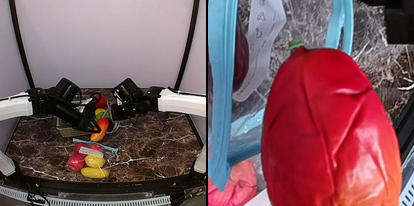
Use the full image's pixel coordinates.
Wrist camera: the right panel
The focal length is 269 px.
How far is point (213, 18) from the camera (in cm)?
7.8
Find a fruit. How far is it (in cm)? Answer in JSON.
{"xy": [332, 172], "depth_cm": 6.7}
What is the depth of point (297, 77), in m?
0.076
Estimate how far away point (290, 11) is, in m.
0.315
